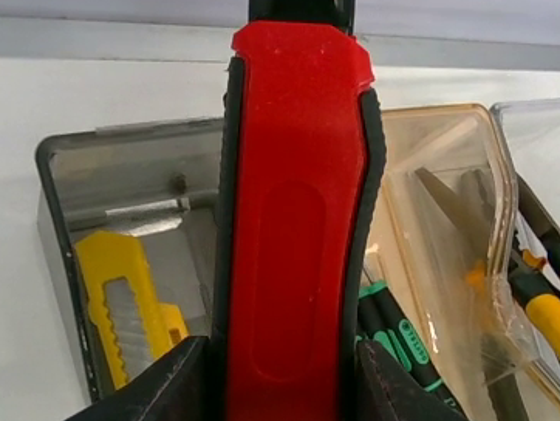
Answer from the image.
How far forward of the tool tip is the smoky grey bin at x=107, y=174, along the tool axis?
61 millimetres
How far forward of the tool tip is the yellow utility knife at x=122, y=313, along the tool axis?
38 millimetres
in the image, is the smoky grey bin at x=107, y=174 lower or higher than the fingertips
higher
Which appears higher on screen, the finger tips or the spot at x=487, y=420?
the finger tips
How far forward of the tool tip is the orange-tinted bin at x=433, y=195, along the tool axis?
118 millimetres
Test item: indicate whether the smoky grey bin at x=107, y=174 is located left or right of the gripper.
left
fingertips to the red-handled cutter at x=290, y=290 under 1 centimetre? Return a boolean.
false
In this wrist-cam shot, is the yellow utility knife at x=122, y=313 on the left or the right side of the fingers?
left
